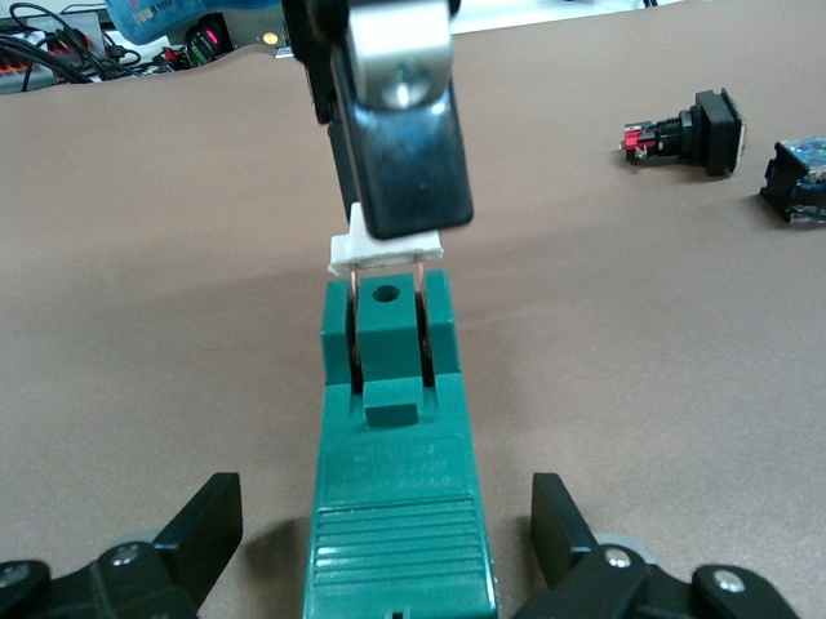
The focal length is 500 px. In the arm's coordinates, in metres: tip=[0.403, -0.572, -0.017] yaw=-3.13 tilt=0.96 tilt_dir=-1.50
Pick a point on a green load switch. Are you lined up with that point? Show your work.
Green load switch: pixel (400, 551)
Going straight down, the gripper lands at: (385, 504)
Error right in the picture ≈ 0.011 m
Error up in the picture ≈ -0.033 m
Picture right, in the arm's axes = (cos(yaw), sin(yaw)) = (cos(-3.13), sin(-3.13)) = (-1.000, -0.012)
Picture up, in the arm's axes = (-sin(yaw), cos(yaw)) = (0.012, -1.000)
Move = error right × picture right + error up × picture up = 0.011 × (-1.000, -0.012) + (-0.033) × (0.012, -1.000) = (-0.011, 0.033) m
New position = tip + move = (0.403, -0.572) + (-0.011, 0.033) = (0.392, -0.539) m
Distance to move = √((-0.011)² + 0.033²) = 0.035 m
Lined up (within 0.02 m)? 0.035 ≥ 0.02, so no
